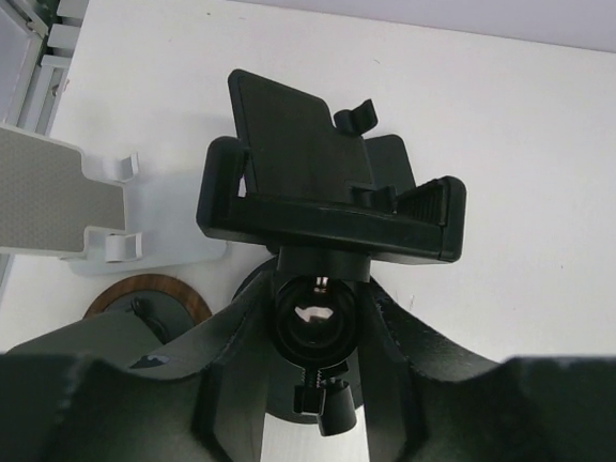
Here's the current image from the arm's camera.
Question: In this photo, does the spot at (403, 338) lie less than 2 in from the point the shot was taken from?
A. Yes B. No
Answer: B

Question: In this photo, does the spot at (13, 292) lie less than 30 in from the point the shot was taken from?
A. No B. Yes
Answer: B

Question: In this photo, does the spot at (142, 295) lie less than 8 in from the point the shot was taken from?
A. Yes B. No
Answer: B

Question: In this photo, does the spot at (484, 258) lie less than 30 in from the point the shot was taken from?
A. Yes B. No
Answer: A

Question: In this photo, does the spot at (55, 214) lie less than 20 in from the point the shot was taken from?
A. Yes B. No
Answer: A

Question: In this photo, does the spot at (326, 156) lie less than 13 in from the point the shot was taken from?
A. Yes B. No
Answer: A

